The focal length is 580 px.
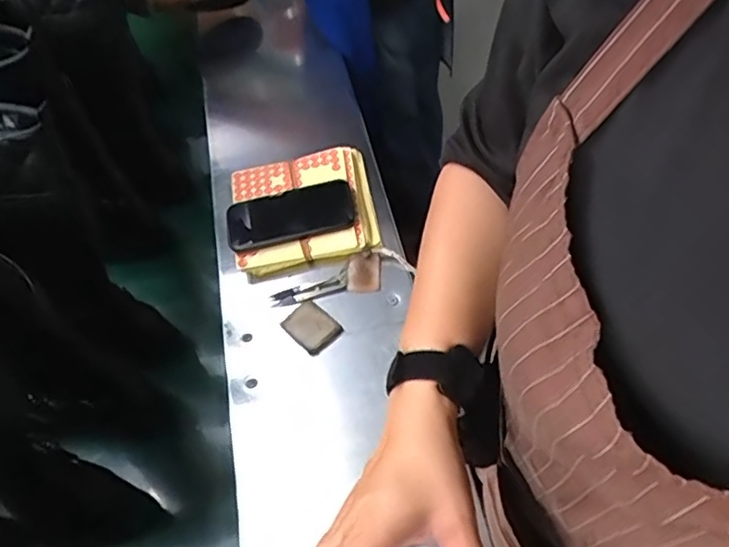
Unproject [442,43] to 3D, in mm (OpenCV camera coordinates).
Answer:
(178, -520, 1321)

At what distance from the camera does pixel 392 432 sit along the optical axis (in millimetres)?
365

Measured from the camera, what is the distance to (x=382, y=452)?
36.2 centimetres

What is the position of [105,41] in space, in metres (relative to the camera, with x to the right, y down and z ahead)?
(-0.327, -0.293, 0.737)

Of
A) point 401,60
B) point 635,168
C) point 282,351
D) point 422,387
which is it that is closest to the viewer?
point 635,168

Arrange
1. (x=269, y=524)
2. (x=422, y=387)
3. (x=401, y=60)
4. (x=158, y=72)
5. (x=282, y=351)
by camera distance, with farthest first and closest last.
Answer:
(x=401, y=60) → (x=158, y=72) → (x=282, y=351) → (x=269, y=524) → (x=422, y=387)

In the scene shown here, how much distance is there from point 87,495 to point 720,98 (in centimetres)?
65.3

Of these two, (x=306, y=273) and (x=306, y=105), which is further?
(x=306, y=105)

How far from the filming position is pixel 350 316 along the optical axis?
2.364ft

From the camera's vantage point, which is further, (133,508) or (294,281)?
(294,281)

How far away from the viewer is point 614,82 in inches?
8.82

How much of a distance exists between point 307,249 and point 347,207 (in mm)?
76

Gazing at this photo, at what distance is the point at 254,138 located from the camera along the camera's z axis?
3.541 feet

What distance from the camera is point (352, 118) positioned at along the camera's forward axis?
120.8 cm

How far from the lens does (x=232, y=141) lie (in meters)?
1.025

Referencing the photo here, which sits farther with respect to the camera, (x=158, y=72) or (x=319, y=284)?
(x=158, y=72)

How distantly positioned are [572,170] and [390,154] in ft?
3.423

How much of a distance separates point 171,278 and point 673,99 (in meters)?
0.849

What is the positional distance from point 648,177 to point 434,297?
20.2 cm

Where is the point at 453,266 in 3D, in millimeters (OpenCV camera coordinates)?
(61, -5, 400)

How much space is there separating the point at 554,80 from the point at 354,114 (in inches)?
38.84

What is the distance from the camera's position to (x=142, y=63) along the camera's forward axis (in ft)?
2.901

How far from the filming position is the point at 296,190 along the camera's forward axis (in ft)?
2.645
